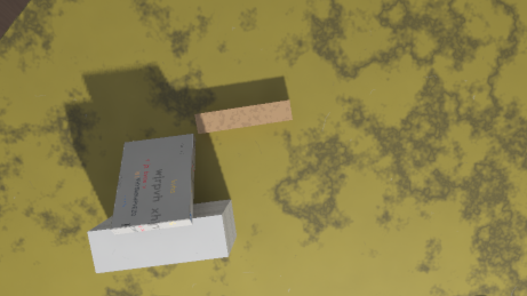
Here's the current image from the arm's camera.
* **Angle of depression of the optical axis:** 84°
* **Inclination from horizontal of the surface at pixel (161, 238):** 0°
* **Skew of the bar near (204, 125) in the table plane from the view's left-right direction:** 9°
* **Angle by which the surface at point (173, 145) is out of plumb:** 44°
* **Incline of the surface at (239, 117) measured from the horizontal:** 0°
